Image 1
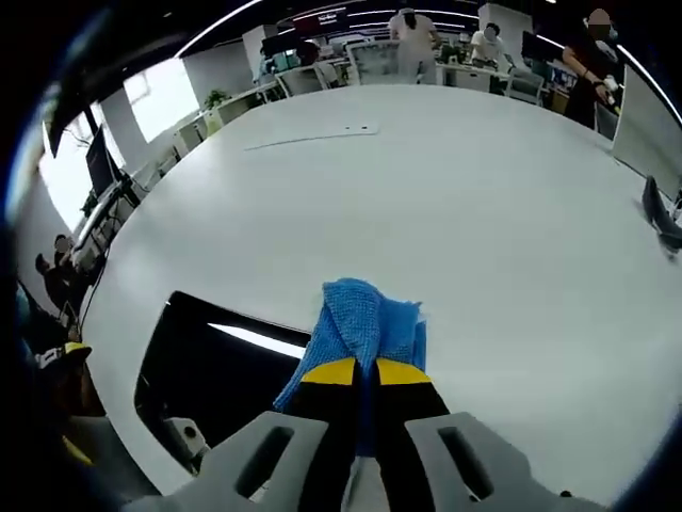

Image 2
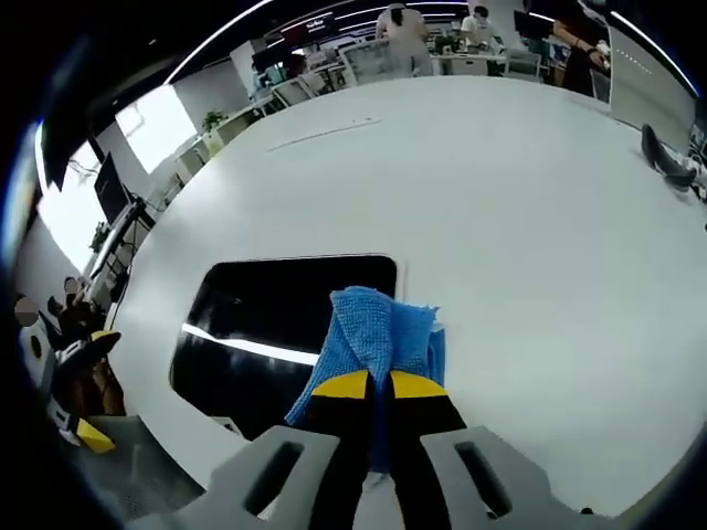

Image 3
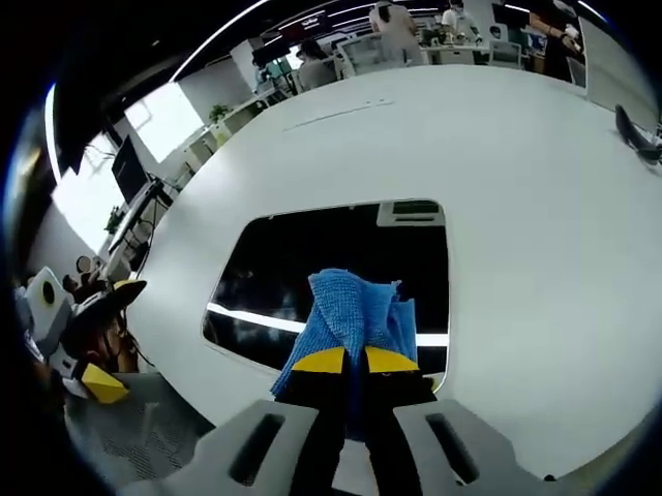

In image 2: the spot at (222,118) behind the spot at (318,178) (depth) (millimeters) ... 2656
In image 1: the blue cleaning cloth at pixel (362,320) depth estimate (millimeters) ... 113
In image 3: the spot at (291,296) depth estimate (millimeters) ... 176
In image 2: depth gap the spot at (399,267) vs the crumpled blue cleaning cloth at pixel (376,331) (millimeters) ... 60
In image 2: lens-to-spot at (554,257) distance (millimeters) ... 144
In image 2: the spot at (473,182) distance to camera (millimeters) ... 218
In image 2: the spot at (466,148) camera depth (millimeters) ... 265
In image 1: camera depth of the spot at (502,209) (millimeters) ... 199
